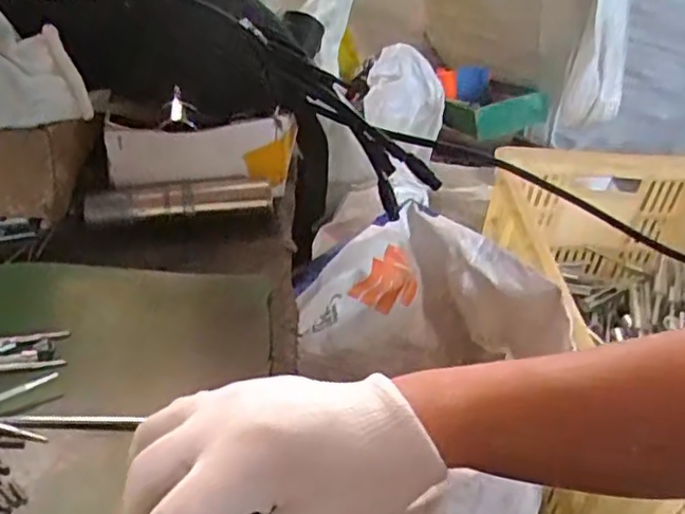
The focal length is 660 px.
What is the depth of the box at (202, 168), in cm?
45.1
